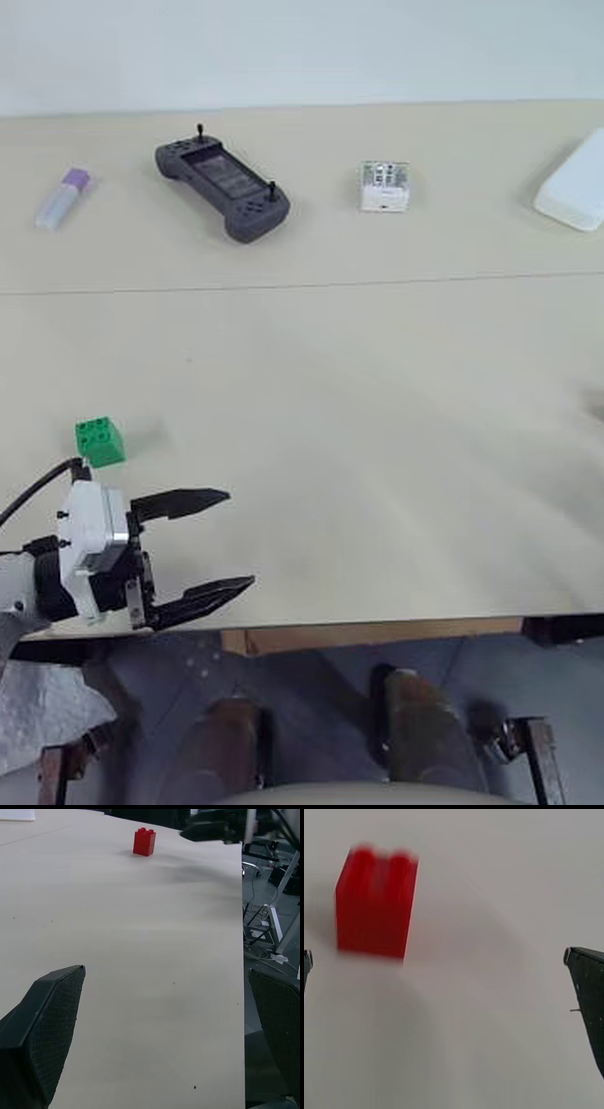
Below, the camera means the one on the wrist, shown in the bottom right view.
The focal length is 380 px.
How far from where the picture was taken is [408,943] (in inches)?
7.08

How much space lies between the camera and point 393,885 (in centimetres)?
15.0

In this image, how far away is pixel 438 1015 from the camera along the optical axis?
0.499 ft

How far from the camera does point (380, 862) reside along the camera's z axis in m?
0.16

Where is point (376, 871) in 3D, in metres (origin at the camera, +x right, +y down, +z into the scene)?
(-0.033, -0.037, 0.154)

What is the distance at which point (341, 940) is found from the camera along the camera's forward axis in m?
0.16

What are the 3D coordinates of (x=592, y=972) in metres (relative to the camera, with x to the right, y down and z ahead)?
(0.033, 0.003, 0.093)

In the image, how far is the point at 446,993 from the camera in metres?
0.16

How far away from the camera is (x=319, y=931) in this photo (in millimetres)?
173

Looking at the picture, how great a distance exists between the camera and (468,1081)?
0.13 m

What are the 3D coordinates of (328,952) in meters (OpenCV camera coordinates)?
(-0.058, -0.003, 0.168)

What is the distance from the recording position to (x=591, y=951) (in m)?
0.10
